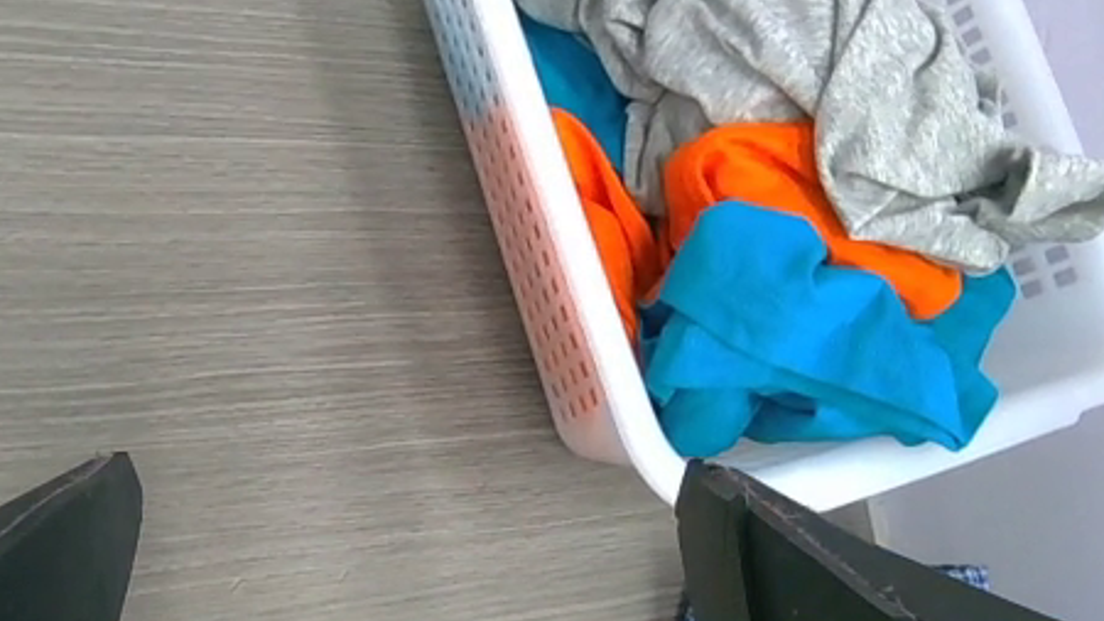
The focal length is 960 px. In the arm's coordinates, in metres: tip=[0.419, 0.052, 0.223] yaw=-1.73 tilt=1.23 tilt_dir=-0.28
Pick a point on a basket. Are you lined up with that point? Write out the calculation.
Basket: pixel (1070, 347)
Spot straight below the gripper: (224, 610)
Gap right in the image ≈ 0.326 m
Gap up in the image ≈ 0.111 m
Image right, in the arm's axes = (cos(yaw), sin(yaw)) = (cos(-1.73), sin(-1.73)) = (-0.159, -0.987)
Image up, in the arm's axes = (-sin(yaw), cos(yaw)) = (0.987, -0.159)
Move = gap right × image right + gap up × image up = 0.326 × (-0.159, -0.987) + 0.111 × (0.987, -0.159) = (0.058, -0.339) m
New position = tip + move = (0.419, 0.052) + (0.058, -0.339) = (0.477, -0.287) m
Length of the move = √(0.058² + (-0.339)²) = 0.344 m
Lined up (within 0.02 m)? 0.344 ≥ 0.02, so no
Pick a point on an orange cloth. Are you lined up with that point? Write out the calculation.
Orange cloth: pixel (754, 163)
Spot straight below the gripper: (224, 610)
Gap right in the image ≈ 0.150 m
Gap up in the image ≈ 0.144 m
Image right, in the arm's axes = (cos(yaw), sin(yaw)) = (cos(-1.73), sin(-1.73)) = (-0.159, -0.987)
Image up, in the arm's axes = (-sin(yaw), cos(yaw)) = (0.987, -0.159)
Move = gap right × image right + gap up × image up = 0.150 × (-0.159, -0.987) + 0.144 × (0.987, -0.159) = (0.118, -0.171) m
New position = tip + move = (0.419, 0.052) + (0.118, -0.171) = (0.537, -0.119) m
Length of the move = √(0.118² + (-0.171)²) = 0.208 m
Lined up (within 0.02 m)? 0.208 ≥ 0.02, so no
